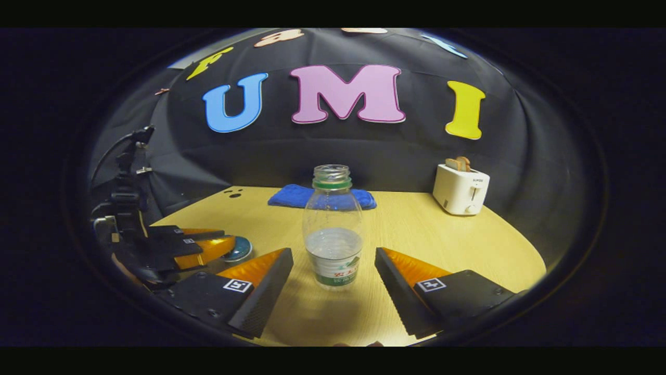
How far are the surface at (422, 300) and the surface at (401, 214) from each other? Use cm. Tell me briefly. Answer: About 42 cm, straight-line.
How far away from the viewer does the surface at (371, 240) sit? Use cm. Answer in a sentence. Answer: I'd estimate 34 cm.
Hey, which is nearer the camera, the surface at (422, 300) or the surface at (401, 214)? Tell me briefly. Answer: The surface at (422, 300), I think.
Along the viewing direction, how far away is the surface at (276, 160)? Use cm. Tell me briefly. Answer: Depth: 58 cm.
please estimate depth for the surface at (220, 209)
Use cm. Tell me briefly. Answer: Depth: 49 cm.
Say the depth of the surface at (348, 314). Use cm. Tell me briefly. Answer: About 16 cm.
